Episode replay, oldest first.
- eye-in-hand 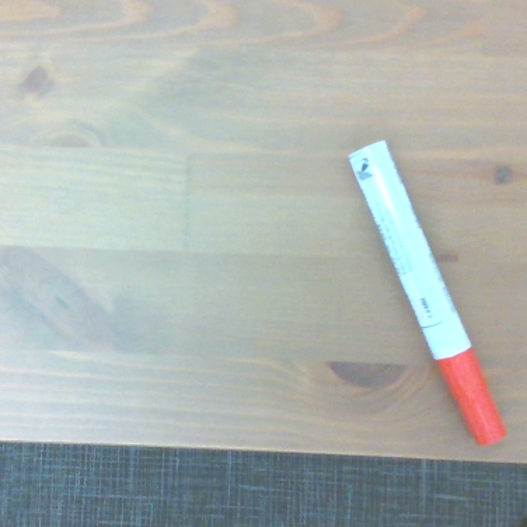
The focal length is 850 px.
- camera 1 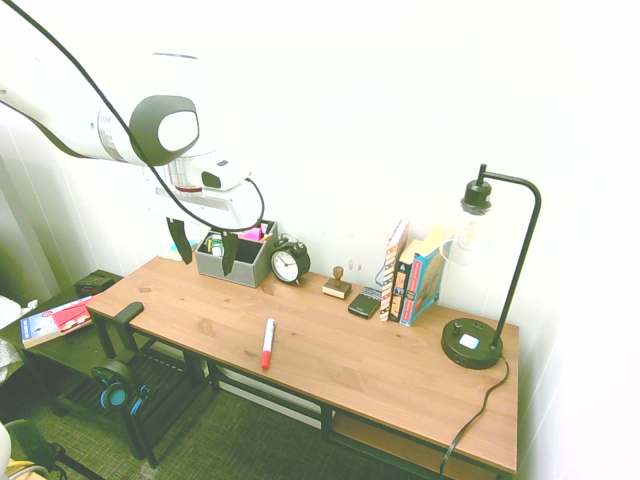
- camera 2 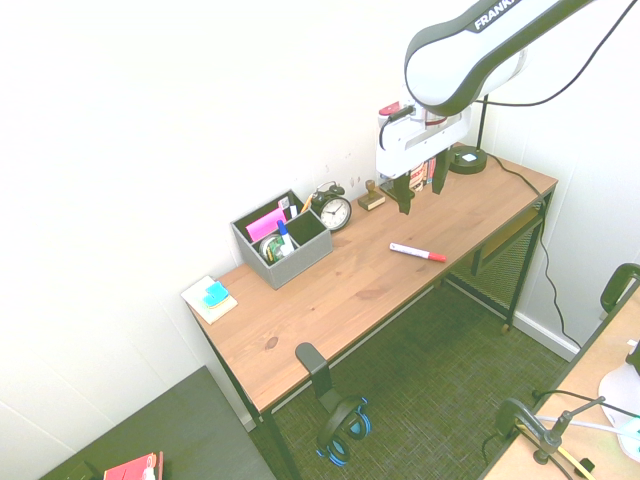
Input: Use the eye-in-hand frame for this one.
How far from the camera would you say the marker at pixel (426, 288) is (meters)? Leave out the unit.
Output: 0.35
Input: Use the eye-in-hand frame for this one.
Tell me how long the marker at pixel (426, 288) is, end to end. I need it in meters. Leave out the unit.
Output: 0.13
